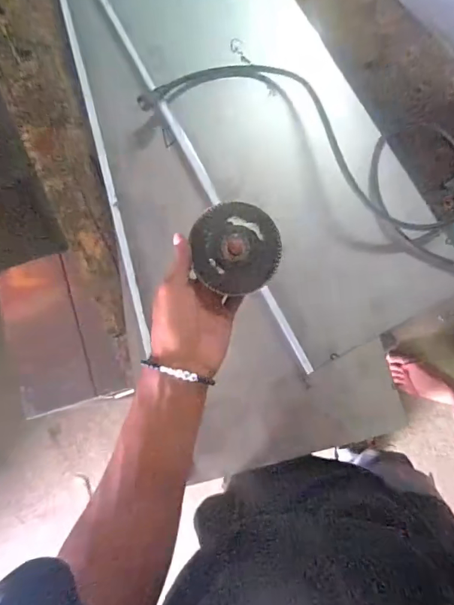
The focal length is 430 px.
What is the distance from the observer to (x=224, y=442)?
0.565 meters

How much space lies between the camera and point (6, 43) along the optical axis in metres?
0.674

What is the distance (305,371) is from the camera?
54.8cm

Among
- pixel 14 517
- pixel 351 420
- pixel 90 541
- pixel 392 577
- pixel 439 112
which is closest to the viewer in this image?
pixel 90 541

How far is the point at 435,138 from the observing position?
59.2 cm

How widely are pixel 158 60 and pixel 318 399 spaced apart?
531 millimetres

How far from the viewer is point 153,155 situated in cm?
61.4

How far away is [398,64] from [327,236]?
0.300m

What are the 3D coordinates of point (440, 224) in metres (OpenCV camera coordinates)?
(0.289, -0.106, 0.572)

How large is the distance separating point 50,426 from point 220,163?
1237 mm

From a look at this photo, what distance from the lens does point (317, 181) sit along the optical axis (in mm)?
587

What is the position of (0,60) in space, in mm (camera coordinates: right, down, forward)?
(-354, -378, 670)

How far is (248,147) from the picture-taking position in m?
0.602

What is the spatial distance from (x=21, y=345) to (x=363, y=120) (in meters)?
0.729

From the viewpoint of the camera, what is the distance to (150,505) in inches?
14.32

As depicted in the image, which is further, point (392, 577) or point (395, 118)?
point (395, 118)

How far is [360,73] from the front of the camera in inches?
25.15

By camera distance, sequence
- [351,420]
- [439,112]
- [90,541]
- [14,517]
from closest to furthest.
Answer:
[90,541] → [351,420] → [439,112] → [14,517]

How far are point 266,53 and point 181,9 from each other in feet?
0.475

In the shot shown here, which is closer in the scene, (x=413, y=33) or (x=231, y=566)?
(x=231, y=566)

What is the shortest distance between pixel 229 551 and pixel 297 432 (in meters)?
0.172

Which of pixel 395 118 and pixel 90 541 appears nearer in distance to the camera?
pixel 90 541

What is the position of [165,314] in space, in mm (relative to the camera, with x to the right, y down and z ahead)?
(-55, 10, 386)
